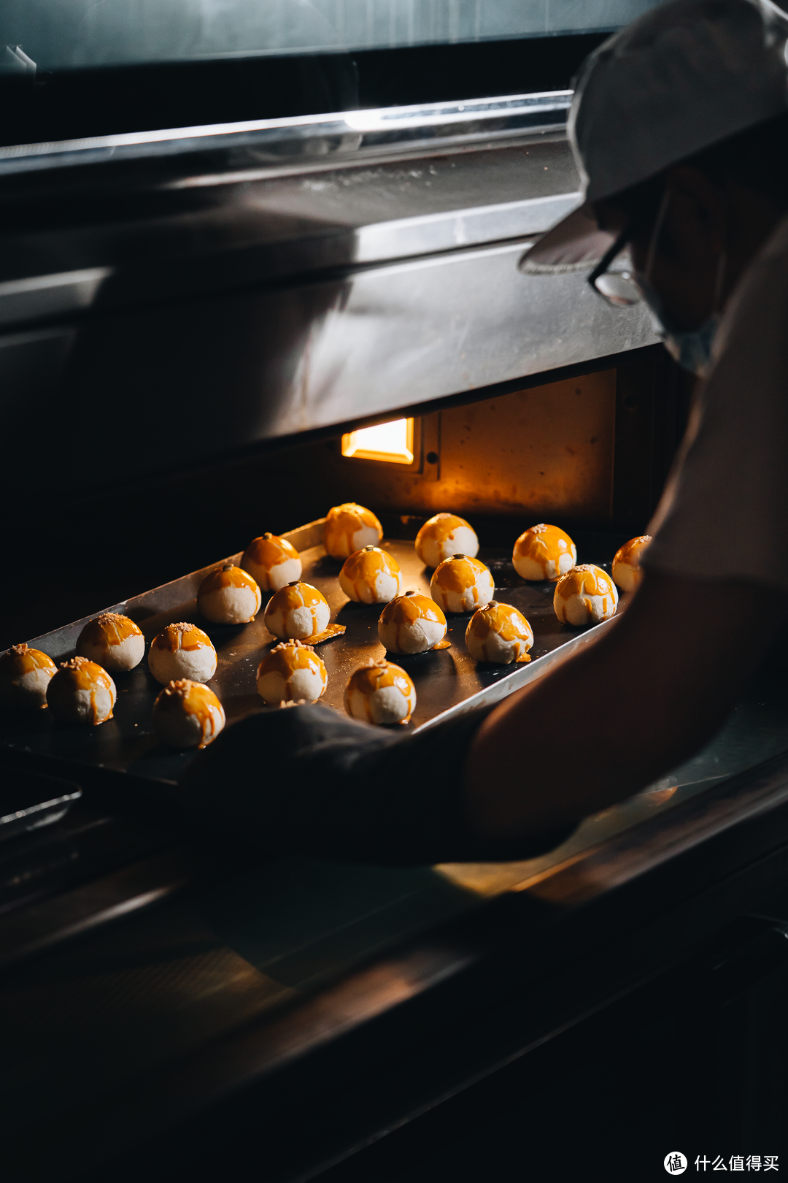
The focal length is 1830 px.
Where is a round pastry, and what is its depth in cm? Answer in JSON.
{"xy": [381, 694], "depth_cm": 158.8}
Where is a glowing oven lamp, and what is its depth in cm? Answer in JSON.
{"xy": [381, 442], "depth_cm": 206.0}
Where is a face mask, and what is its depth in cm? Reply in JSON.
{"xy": [669, 333], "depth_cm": 121.9}
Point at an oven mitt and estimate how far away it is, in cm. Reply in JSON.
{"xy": [346, 790], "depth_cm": 126.7}
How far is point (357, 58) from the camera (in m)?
1.355
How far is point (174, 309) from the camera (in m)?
1.155
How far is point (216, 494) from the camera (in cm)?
208.4
